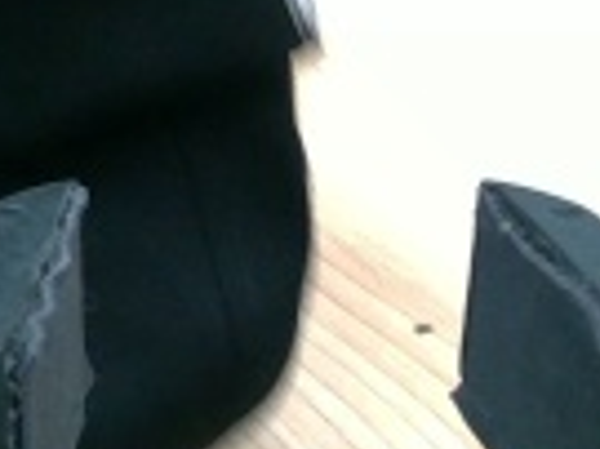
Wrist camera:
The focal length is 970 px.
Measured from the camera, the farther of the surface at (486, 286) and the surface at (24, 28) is the surface at (24, 28).
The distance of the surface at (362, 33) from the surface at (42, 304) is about 38.3 cm.
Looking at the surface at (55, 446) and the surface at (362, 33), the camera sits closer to the surface at (55, 446).
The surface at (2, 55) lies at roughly 18.2 cm from the camera.
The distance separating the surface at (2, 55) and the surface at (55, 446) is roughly 11.6 cm.
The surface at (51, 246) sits 8.8 cm from the camera.
